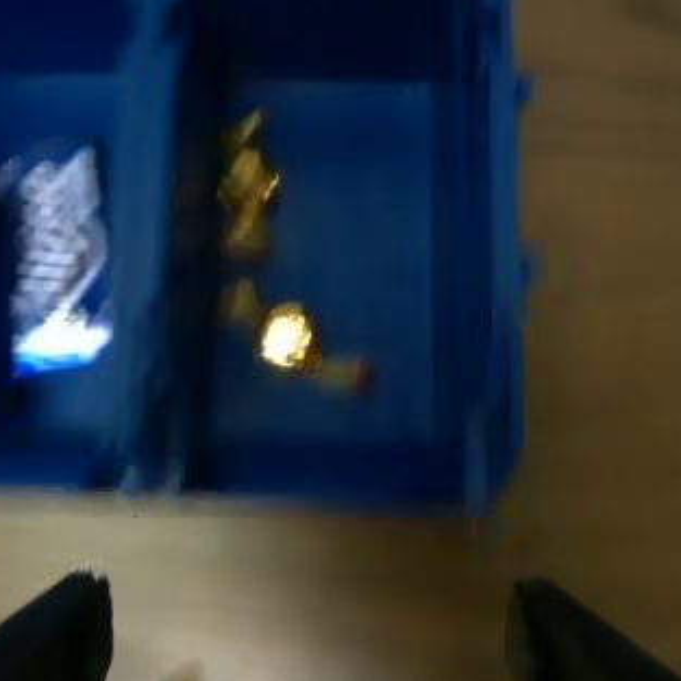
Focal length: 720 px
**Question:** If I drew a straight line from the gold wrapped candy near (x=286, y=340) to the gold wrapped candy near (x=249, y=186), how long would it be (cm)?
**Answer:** 6.0 cm

